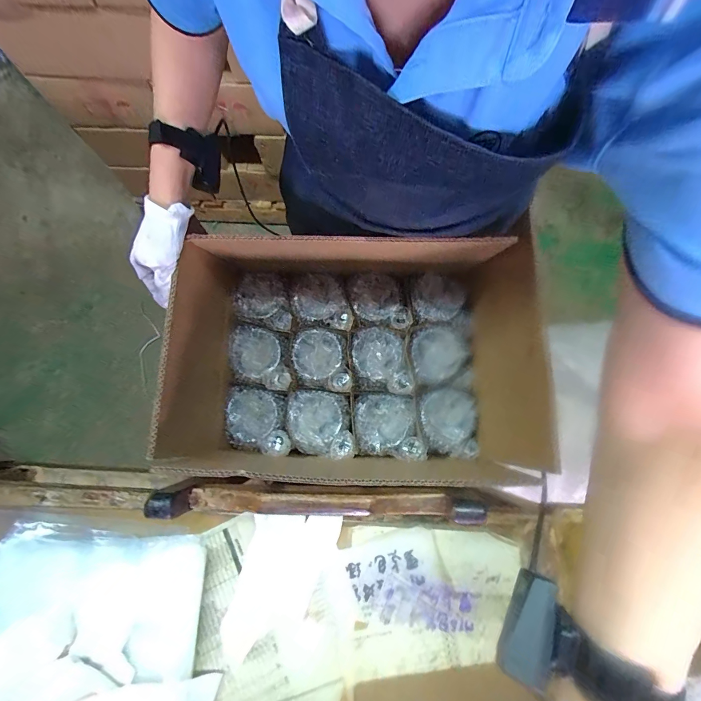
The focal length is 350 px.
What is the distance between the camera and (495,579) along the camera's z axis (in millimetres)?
436

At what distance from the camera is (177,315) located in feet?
1.498

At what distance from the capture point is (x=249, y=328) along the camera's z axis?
658 mm

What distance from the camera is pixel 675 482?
0.690 feet

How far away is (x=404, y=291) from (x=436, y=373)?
169 millimetres

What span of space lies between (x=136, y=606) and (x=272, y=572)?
6.36 inches

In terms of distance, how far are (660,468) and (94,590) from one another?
0.587 m

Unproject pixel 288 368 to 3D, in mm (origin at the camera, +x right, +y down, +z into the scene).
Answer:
(-115, 34, 643)

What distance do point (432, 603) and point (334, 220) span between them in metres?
0.510

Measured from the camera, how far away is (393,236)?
0.464 m

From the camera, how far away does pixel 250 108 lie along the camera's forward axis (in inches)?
40.81

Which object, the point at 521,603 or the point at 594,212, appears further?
the point at 594,212

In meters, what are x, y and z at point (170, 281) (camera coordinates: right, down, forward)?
(-0.234, -0.089, 0.451)

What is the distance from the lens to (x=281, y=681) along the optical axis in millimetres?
415

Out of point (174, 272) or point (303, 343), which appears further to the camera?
point (303, 343)

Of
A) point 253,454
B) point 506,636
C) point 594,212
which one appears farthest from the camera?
point 253,454

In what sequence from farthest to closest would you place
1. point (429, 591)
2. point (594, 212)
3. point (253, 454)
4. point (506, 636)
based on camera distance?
point (253, 454)
point (429, 591)
point (594, 212)
point (506, 636)

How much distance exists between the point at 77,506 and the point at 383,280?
0.595 m

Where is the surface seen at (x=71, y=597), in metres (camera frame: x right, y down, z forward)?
(-0.337, 0.298, 0.418)

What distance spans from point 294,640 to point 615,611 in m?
0.359

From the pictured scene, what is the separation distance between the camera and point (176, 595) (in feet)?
1.385

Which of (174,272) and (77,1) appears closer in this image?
(174,272)

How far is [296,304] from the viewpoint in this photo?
660mm
